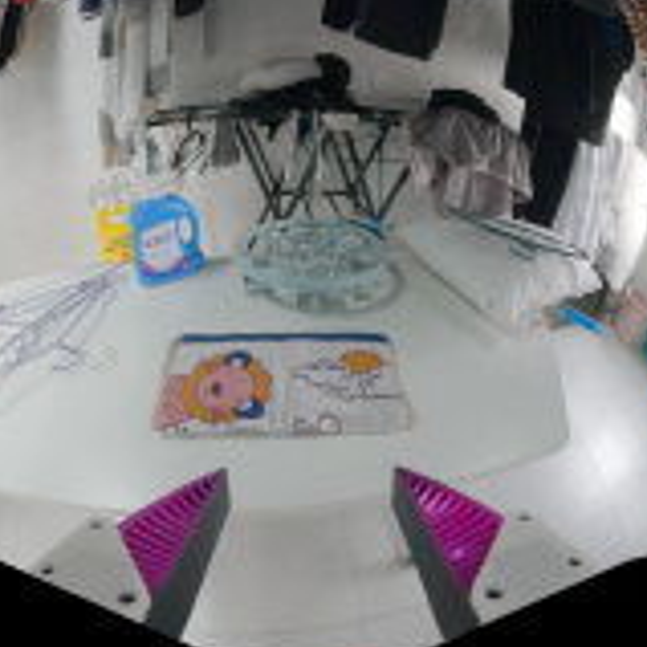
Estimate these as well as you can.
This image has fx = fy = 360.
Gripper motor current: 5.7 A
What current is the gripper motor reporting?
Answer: The gripper motor current is 5.7 A.
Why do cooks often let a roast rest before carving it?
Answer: Resting helps the meat keep its juices when it's sliced.
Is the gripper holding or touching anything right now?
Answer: No, its jaws are open and empty.
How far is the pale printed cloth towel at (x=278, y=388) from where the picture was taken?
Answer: 486mm.
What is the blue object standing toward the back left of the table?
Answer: A plastic bottle with a handle
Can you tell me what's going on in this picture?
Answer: An open gripper with purple ribbed fingers faces a white table holding a folded cloth with a cartoon lion, a blue bottle and some hangers, with clothes hanging in the background.
